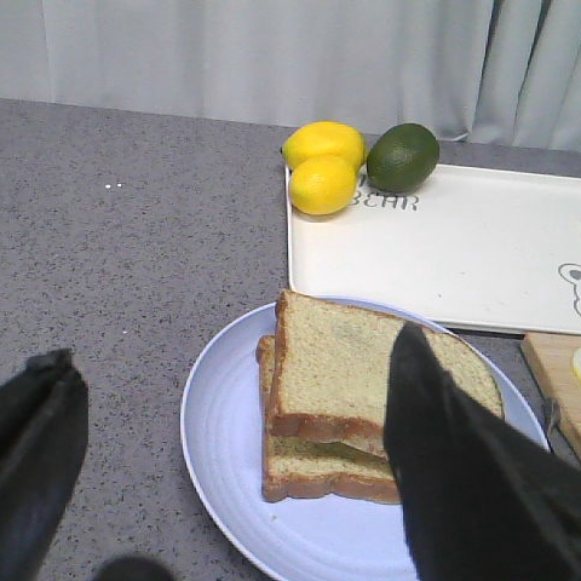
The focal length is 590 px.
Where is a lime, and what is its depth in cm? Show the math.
Position in the image: (403, 156)
Opposite edges: (367, 157), (438, 157)
Size in the image = 438 - 367 = 71 px
True size ~ 7.2 cm
Distance = focal length * true size / size in the image = 590 * 7.2 / 71 = 59.8 cm
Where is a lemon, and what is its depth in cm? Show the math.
Position in the image: (323, 184)
Opposite edges: (289, 185), (356, 185)
Size in the image = 356 - 289 = 67 px
True size ~ 6.5 cm
Distance = focal length * true size / size in the image = 590 * 6.5 / 67 = 57.2 cm
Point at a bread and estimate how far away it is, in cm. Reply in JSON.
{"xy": [301, 469], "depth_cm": 34.3}
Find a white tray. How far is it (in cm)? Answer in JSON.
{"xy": [487, 248], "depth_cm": 57.4}
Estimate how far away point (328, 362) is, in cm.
35.8
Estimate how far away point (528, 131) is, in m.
0.764
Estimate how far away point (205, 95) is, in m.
0.735
